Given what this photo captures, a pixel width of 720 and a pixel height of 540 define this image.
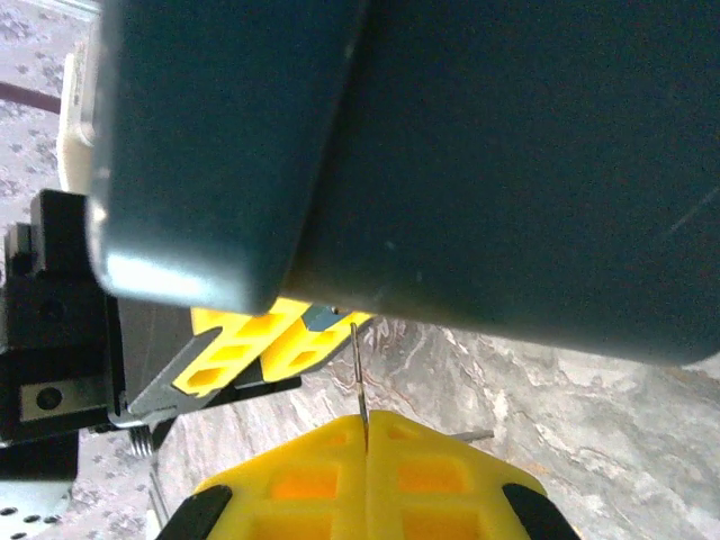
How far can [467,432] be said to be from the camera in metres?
0.154

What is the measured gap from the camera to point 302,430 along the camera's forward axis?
0.860 feet

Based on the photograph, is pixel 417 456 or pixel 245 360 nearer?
pixel 417 456

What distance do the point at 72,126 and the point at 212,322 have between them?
102 millimetres

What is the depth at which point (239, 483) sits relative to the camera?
0.065 meters

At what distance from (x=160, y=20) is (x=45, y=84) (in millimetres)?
814

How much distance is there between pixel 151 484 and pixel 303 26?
83.8 cm

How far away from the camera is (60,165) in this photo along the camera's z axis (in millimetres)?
146

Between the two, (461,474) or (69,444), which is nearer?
(461,474)

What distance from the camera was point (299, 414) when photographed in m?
0.266

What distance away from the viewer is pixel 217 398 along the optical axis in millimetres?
144

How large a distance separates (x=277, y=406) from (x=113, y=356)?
0.604ft

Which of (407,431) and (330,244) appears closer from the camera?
(330,244)

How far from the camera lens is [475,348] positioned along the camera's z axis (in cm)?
15.3

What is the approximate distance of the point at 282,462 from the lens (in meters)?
0.071

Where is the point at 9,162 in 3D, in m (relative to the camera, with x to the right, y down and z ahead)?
(-0.507, -0.156, 0.627)

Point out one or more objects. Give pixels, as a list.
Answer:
- thin metal strip [358,371]

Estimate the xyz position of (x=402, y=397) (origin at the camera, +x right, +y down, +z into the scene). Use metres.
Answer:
(0.017, 0.054, 0.185)
